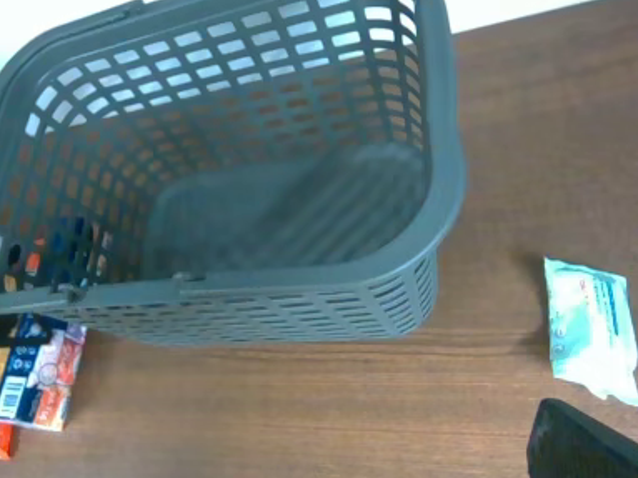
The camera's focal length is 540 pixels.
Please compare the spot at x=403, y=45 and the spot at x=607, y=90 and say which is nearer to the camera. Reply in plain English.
The nearer one is the spot at x=403, y=45.
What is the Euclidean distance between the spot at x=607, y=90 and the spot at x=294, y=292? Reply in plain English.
I get 48.4 cm.
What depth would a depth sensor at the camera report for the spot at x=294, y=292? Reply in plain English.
I'd estimate 31.9 cm.
